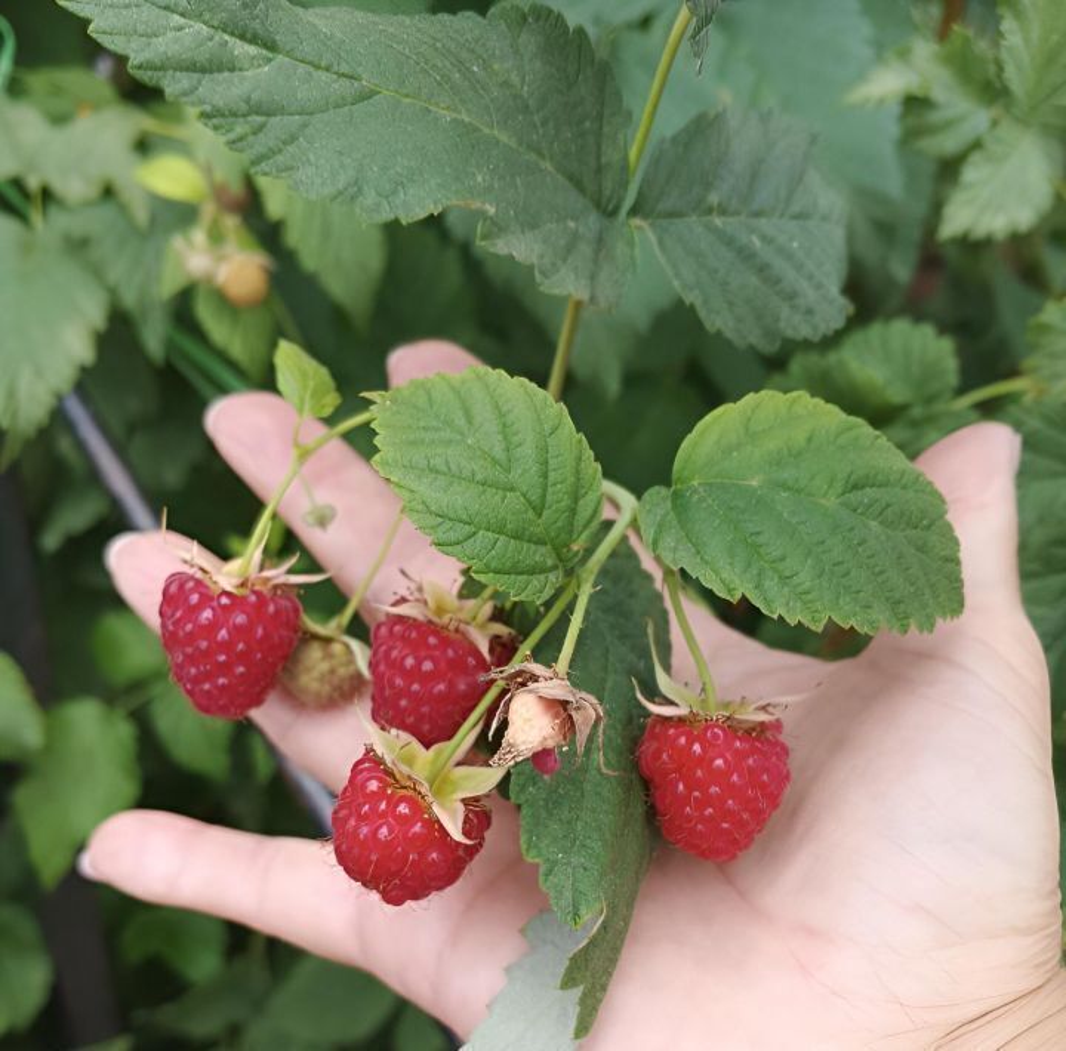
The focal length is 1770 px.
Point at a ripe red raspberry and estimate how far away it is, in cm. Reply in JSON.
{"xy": [399, 835], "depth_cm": 22.4}
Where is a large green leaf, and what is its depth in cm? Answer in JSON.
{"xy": [595, 798], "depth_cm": 22.5}
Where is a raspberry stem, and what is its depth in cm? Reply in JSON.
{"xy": [594, 570], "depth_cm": 22.8}
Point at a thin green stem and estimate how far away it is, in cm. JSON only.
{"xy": [498, 684], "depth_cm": 22.0}
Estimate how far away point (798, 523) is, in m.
0.23
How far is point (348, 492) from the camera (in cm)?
32.9
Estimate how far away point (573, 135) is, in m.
0.24
